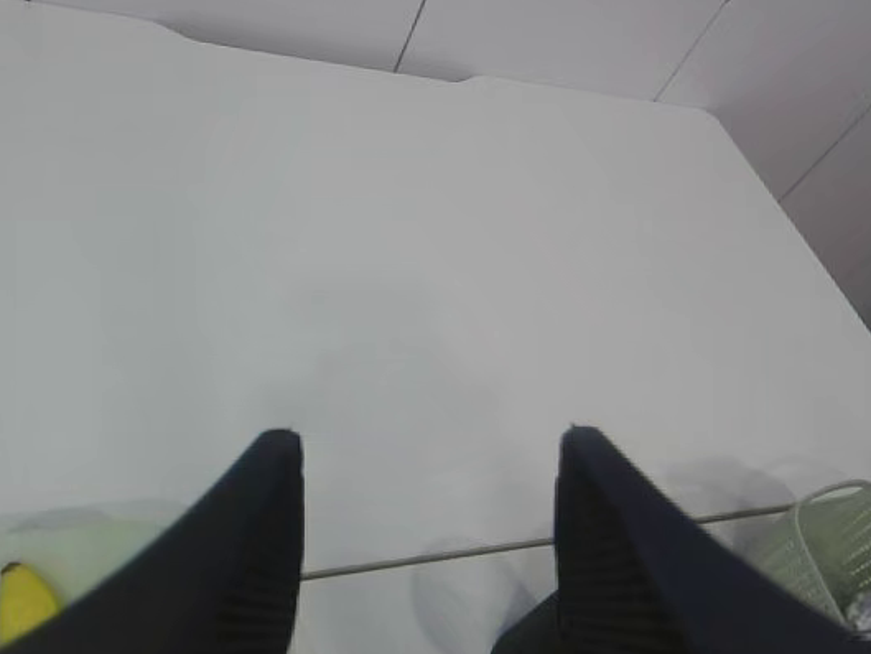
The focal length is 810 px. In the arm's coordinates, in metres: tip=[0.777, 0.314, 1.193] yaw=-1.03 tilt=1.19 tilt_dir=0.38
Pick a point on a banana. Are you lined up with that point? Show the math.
Banana: at (30, 603)
Going straight down, the gripper lands: below the image
Gap right in the image ≈ -0.071 m
Gap up in the image ≈ 0.113 m
Image right, in the arm's axes = (cos(yaw), sin(yaw)) = (cos(-1.03), sin(-1.03)) = (0.515, -0.857)
Image up, in the arm's axes = (-sin(yaw), cos(yaw)) = (0.857, 0.515)
Move = gap right · image right + gap up · image up = -0.071 · (0.515, -0.857) + 0.113 · (0.857, 0.515) = (0.060, 0.119) m
New position = tip + move = (0.777, 0.314) + (0.060, 0.119) = (0.837, 0.433) m
Length of the move = √(0.060² + 0.119²) = 0.133 m
Lined up (within 0.02 m)? 0.133 ≥ 0.02, so no
